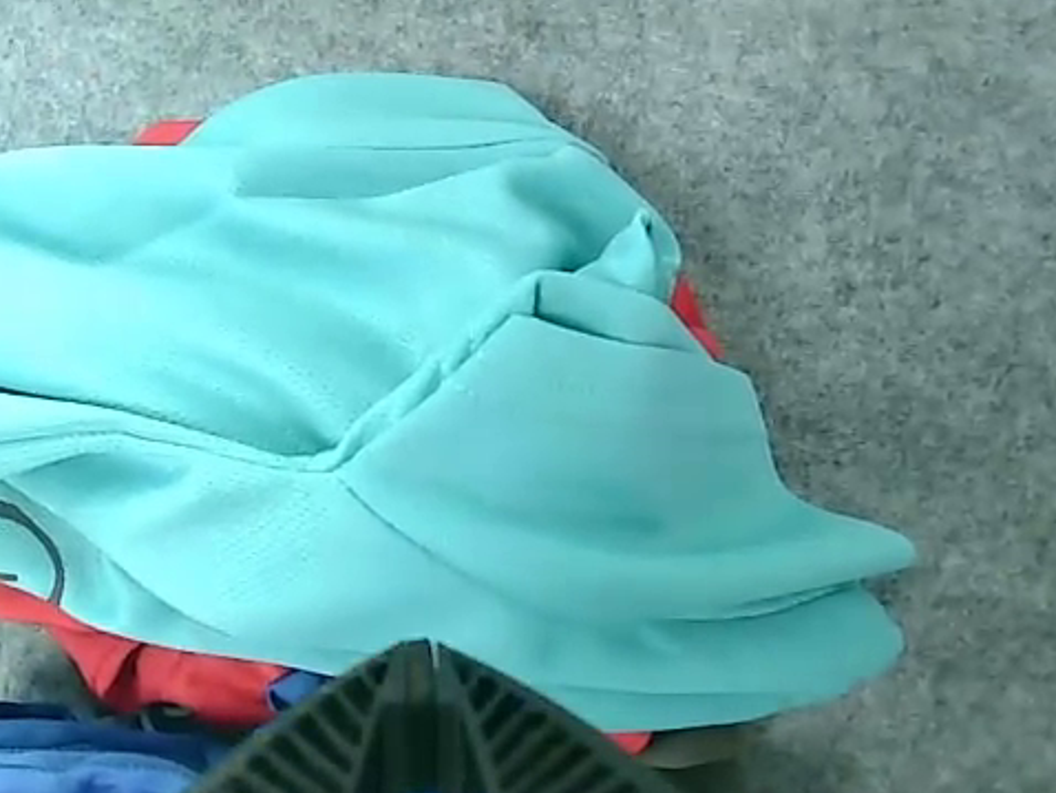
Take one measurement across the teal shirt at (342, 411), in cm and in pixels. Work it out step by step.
Physical size ≈ 13.8 cm
Edge pixels: (293, 666), (408, 76)
Apparent size = √((408 − 293)² + (666 − 76)²) = 601 px
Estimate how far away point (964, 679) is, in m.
0.27
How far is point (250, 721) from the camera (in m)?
0.24
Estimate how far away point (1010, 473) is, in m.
0.27
